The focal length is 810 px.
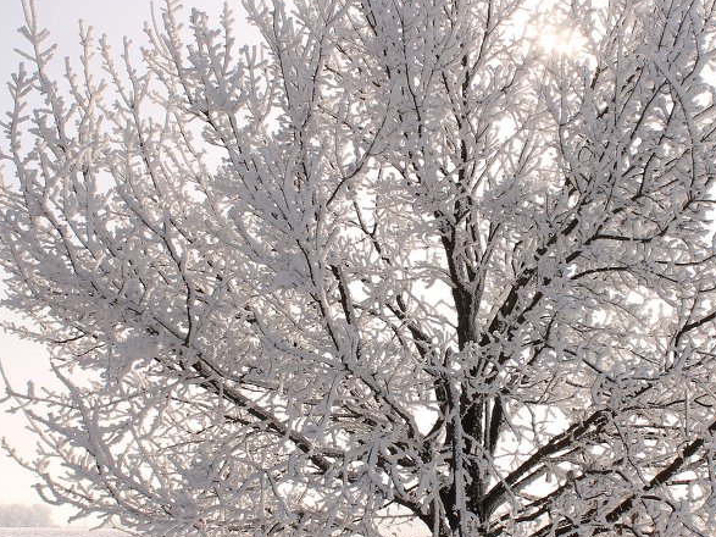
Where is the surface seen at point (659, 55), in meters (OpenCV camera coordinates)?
(1.84, -1.30, 4.82)

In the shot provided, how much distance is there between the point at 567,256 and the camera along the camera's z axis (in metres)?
5.42

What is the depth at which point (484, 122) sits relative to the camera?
6.18 m

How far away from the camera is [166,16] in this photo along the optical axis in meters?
6.22

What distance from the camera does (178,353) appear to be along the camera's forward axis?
5.51 meters

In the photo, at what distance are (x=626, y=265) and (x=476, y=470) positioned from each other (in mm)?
2036

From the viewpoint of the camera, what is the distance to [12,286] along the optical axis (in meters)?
6.14

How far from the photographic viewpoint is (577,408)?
6217 mm

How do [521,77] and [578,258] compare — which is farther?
[521,77]

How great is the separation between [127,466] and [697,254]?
405 cm

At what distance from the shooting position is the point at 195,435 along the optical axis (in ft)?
21.2

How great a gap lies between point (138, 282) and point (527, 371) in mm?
2665

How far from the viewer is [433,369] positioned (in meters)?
5.42

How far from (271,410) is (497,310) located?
2.00 meters

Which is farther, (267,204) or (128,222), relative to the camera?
(128,222)

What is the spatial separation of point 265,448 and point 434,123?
2.82 meters

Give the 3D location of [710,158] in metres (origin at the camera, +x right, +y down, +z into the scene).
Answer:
(2.23, -0.70, 4.93)

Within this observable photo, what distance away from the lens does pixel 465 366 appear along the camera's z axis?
529 centimetres

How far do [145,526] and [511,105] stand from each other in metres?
4.19

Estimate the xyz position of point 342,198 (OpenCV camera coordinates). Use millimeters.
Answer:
(-90, -455, 5374)
